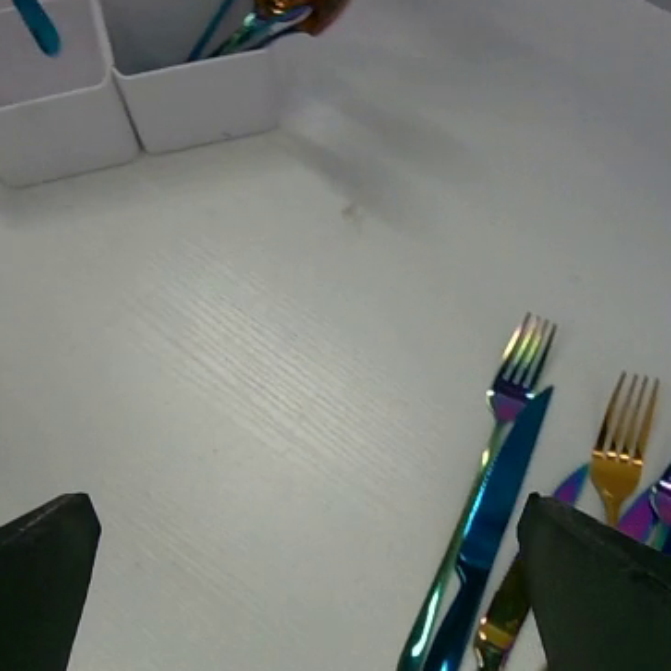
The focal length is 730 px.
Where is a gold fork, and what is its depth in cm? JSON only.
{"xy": [618, 457], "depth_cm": 39.4}
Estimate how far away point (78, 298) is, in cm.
44.4
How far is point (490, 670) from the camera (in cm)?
36.3
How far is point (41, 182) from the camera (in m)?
0.47
